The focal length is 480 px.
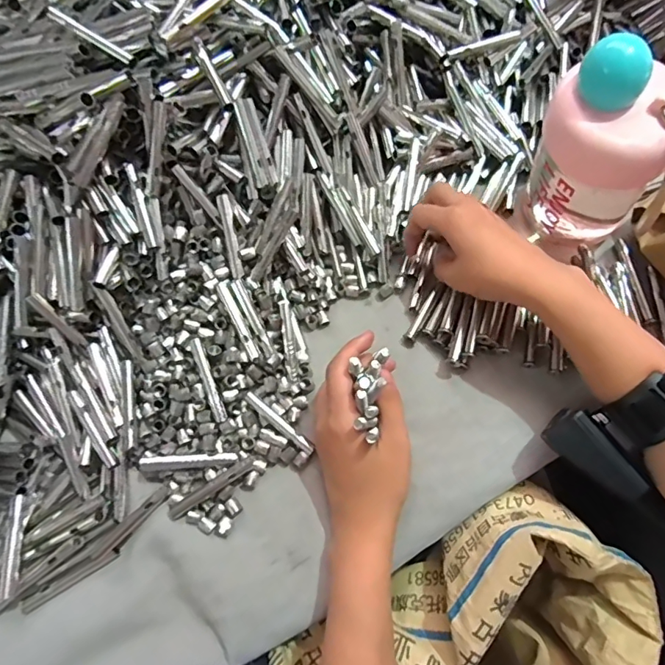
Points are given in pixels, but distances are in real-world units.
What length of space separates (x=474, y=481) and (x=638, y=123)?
0.881 feet

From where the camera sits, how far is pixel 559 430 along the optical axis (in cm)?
31.2

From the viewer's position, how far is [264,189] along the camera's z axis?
40.8 centimetres

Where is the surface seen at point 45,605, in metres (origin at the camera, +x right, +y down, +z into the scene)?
(-0.192, 0.187, 0.356)

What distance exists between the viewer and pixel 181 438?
378 mm

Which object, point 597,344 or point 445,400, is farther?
point 445,400

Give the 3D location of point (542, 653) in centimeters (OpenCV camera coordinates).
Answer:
(17.5, 26.7, 37.5)

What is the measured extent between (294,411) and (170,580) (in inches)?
5.64

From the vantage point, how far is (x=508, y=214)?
0.42 metres

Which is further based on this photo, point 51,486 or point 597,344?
point 51,486

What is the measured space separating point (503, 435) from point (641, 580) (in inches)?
5.60

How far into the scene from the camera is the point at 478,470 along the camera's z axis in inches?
13.73

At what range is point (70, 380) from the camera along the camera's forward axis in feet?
1.28

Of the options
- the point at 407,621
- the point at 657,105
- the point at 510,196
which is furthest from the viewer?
the point at 510,196

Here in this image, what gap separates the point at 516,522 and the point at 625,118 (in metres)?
0.28

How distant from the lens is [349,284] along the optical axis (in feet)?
1.36

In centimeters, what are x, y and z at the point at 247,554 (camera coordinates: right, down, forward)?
(-5.8, 15.8, 35.1)

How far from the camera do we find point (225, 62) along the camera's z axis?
38.8 centimetres

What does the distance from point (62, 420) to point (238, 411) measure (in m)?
0.13

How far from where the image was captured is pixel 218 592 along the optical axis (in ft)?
1.14

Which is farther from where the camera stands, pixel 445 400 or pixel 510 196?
pixel 510 196

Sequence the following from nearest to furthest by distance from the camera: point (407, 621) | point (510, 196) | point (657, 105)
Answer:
1. point (657, 105)
2. point (407, 621)
3. point (510, 196)

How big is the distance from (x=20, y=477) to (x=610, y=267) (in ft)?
1.62
